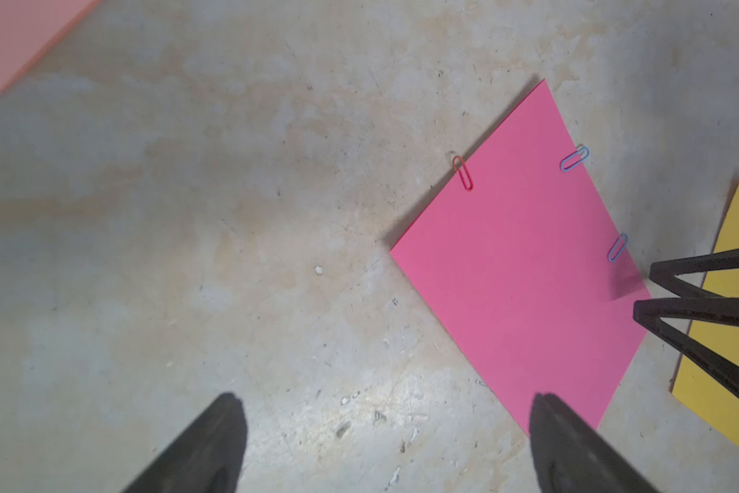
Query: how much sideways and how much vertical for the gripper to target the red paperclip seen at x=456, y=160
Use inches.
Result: 1.8 inches to the right; 0.6 inches up.
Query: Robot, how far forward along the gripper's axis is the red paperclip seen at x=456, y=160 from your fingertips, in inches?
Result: About 5.1 inches.
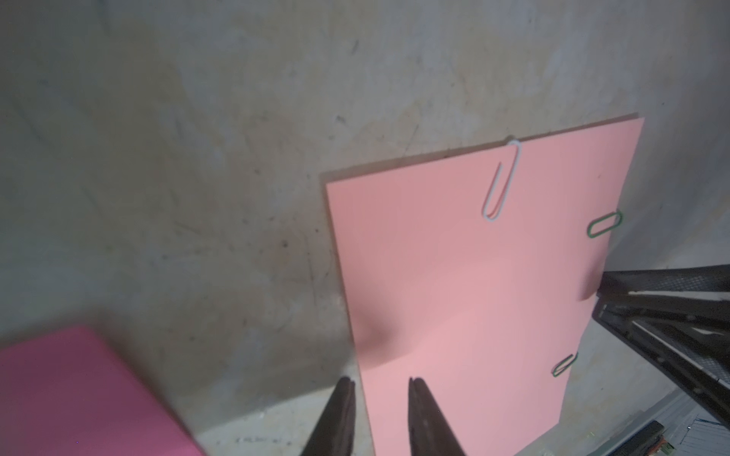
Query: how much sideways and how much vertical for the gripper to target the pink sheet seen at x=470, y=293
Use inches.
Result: 1.6 inches to the right; 0.8 inches up.
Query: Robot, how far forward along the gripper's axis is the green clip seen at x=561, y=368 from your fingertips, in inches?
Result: About 2.2 inches.
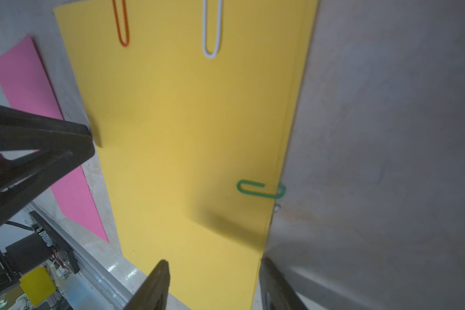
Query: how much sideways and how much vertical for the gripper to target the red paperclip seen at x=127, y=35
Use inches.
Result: 1.7 inches to the left; 4.0 inches up.
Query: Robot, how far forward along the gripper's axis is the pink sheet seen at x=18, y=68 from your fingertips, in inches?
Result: About 5.0 inches.
